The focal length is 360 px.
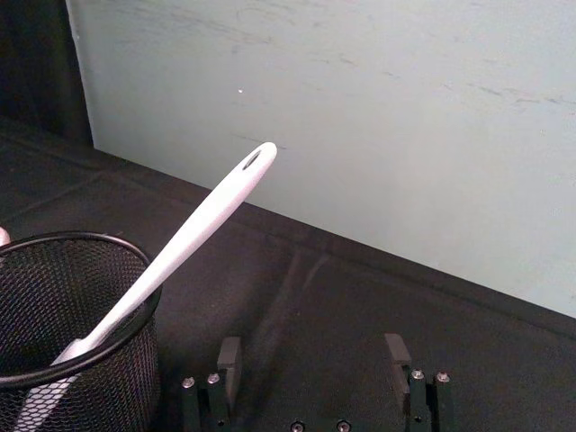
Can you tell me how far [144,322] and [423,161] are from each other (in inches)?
22.73

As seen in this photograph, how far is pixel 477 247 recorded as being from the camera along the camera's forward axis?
666mm

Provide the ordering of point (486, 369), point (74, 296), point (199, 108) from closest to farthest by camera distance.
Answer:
point (74, 296) → point (486, 369) → point (199, 108)

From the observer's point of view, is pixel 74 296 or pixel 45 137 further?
pixel 45 137

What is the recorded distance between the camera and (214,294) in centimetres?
30.3

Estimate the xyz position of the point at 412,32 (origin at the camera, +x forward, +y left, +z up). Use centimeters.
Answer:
(52.8, -18.8, 27.6)

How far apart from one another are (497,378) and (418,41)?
46.9cm

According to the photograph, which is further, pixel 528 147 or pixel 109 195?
pixel 528 147

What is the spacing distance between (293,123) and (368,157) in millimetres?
157

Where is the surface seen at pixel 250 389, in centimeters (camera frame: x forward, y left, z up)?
(24.3, 2.5, -11.9)

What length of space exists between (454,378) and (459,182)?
43.0 cm

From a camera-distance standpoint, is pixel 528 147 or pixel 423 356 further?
pixel 528 147

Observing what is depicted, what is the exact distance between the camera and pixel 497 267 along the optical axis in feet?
2.206

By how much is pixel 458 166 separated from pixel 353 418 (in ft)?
1.624

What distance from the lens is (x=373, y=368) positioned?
265 millimetres

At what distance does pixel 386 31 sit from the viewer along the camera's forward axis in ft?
1.772

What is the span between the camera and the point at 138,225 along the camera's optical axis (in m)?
0.376

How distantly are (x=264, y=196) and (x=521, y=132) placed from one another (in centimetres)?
49.7

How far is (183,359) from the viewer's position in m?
0.254

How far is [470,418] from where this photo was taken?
245mm

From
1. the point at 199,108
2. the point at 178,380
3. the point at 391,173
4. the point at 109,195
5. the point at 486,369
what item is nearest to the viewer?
the point at 178,380

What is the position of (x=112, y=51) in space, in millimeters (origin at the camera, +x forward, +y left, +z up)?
(765, 380, 359)

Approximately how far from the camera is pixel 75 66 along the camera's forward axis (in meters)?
0.785
